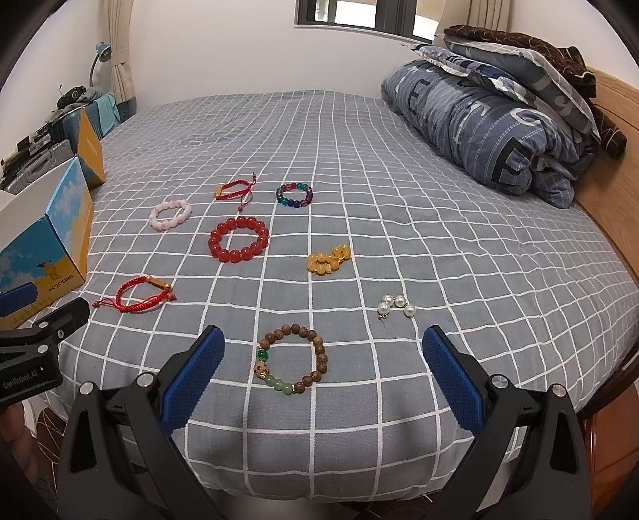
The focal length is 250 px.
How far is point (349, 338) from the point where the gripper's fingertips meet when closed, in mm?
81

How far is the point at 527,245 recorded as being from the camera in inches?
12.48

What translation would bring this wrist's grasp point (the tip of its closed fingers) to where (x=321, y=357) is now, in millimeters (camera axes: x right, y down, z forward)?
(-5, 39, 54)

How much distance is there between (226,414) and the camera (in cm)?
14.5

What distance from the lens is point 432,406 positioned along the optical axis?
0.157 metres

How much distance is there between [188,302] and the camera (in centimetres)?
21.0

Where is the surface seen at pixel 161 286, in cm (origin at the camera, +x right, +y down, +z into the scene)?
(-17.2, 2.7, 21.5)

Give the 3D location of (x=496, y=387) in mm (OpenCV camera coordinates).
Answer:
(57, 42, 60)

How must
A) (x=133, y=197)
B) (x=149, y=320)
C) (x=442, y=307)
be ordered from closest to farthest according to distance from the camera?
(x=149, y=320) → (x=442, y=307) → (x=133, y=197)

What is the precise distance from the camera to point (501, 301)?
235 millimetres

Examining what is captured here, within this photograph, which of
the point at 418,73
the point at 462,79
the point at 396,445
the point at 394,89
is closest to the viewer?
the point at 396,445

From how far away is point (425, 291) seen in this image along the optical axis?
24.8cm

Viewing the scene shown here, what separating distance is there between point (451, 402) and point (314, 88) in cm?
131.3

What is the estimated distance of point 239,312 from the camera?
0.212 meters

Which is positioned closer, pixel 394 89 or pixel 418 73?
pixel 418 73

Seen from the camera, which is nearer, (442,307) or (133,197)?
(442,307)

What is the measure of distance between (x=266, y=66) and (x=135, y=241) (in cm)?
113.3

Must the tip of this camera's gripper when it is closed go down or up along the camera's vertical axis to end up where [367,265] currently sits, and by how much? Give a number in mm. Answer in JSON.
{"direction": "up", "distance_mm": 31}

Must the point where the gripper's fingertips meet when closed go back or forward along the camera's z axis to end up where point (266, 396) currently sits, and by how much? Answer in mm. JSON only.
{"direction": "forward", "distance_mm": 30}

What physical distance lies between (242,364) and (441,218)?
33.4cm

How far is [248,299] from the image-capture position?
224mm

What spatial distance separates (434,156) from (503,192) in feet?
0.810

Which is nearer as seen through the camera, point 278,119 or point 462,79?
point 462,79

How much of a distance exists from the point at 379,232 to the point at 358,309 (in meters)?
0.127

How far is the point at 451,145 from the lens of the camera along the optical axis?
586 mm

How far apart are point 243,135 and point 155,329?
2.125 feet

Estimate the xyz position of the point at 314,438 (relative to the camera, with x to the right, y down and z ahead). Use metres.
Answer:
(-0.008, 0.125, 0.140)
